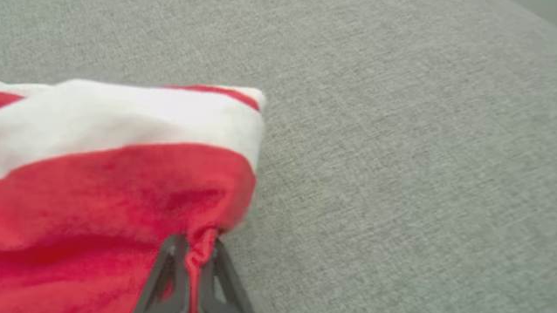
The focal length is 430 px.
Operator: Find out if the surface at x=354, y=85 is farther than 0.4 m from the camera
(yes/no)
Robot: No.
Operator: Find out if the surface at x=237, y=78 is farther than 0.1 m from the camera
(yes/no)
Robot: Yes.
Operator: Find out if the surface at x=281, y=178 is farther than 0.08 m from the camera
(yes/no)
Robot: Yes.
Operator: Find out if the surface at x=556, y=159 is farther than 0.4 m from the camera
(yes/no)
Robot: No.
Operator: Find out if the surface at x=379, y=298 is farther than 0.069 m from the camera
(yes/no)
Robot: Yes.
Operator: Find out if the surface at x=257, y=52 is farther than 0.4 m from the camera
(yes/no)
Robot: No.
